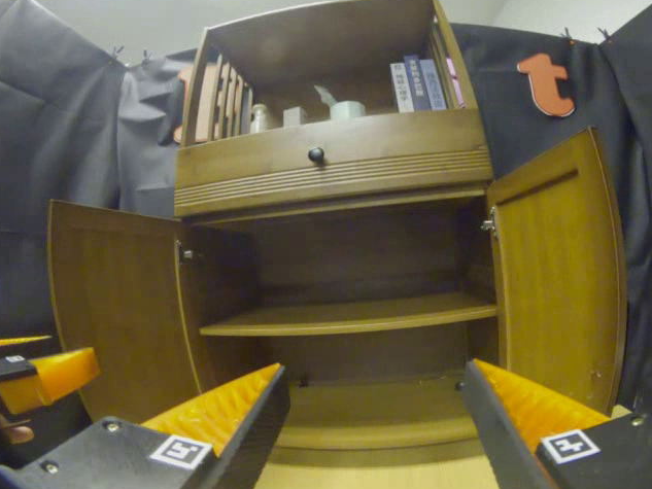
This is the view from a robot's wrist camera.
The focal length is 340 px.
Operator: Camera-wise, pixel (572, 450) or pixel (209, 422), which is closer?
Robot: Pixel (572, 450)
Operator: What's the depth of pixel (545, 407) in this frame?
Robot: 3.1 in
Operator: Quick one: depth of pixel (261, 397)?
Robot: 4.3 in
